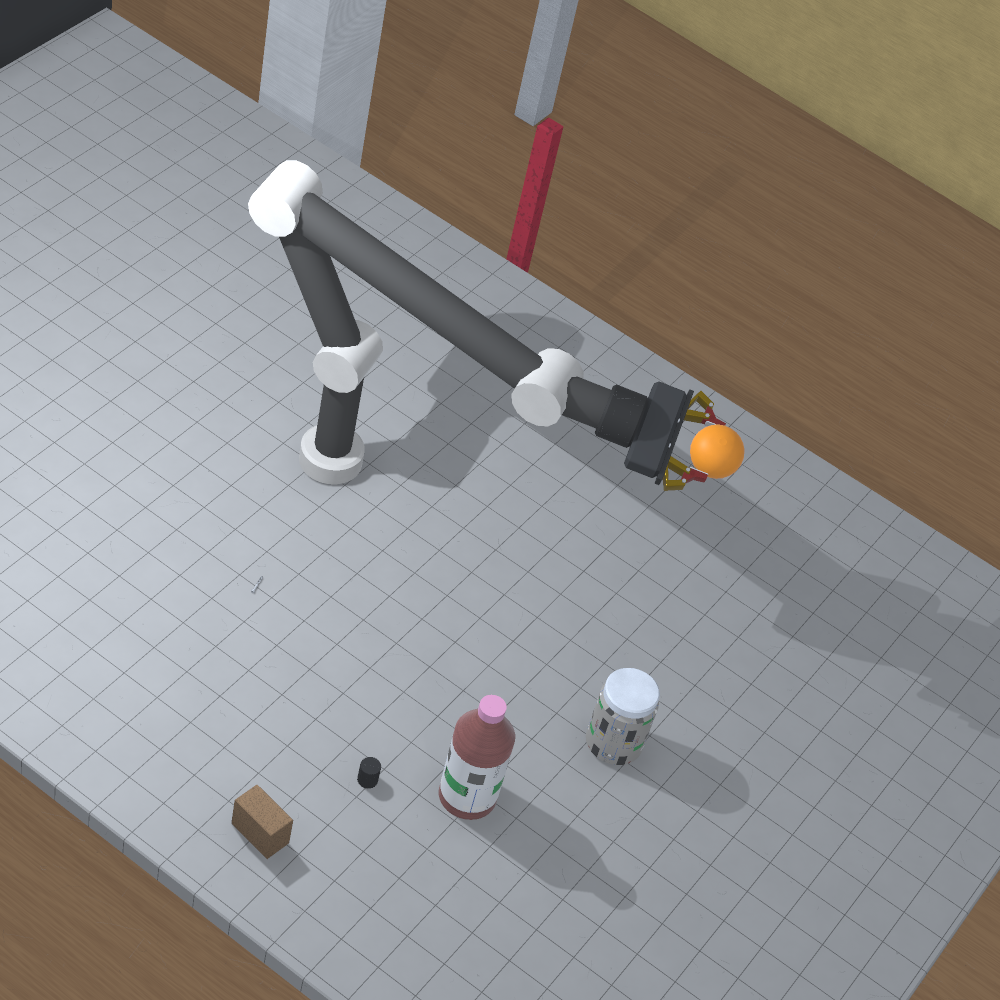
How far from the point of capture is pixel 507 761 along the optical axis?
247.0cm

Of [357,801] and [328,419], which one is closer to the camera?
[357,801]

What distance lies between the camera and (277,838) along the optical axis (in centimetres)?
243.1

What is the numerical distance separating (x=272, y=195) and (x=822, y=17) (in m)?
2.57

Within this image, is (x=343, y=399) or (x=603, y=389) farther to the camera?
(x=343, y=399)

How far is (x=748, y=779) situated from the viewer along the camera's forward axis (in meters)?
2.63

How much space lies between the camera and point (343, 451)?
2.81 metres

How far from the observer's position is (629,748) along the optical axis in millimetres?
2584

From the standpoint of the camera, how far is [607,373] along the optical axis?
3053 millimetres

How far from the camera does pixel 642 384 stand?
3.05 metres

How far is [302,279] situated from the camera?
8.603 ft

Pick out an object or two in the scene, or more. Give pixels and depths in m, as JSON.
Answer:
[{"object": "jar", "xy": [623, 716], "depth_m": 2.545}, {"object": "box", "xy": [262, 821], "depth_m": 2.422}]

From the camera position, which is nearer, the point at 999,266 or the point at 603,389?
the point at 603,389

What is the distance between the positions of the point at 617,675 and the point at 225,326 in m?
0.80

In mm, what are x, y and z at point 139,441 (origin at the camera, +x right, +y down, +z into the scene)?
(-463, -75, 2823)

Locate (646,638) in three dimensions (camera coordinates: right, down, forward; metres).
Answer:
(0.183, 0.173, 2.751)

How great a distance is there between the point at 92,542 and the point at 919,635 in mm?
1056

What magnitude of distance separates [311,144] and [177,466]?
68.2 centimetres
